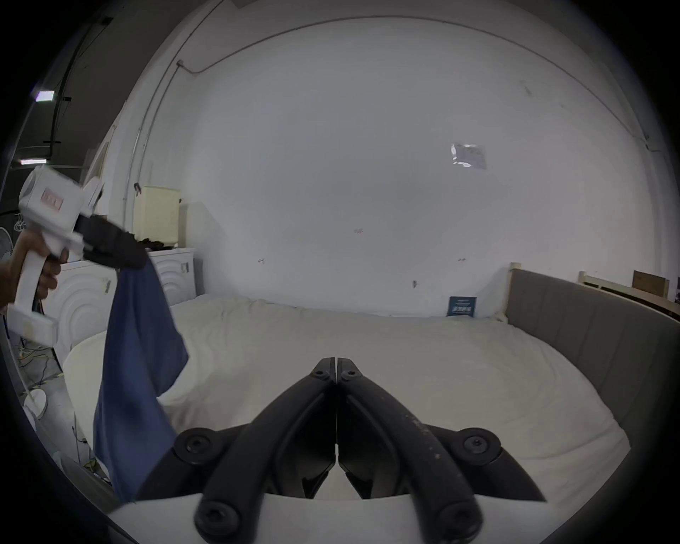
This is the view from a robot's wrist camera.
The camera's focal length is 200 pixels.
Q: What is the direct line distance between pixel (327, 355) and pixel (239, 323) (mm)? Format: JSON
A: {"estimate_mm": 475}
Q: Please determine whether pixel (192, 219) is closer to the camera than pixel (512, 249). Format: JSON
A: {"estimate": false}
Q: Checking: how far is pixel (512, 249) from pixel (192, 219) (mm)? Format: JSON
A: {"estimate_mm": 2416}
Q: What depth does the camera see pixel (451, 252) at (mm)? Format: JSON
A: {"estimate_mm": 1026}
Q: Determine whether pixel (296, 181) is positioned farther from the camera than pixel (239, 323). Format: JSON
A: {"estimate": true}
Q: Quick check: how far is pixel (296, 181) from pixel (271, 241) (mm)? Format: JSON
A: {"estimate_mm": 418}
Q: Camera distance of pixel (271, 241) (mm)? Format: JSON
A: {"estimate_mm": 1256}
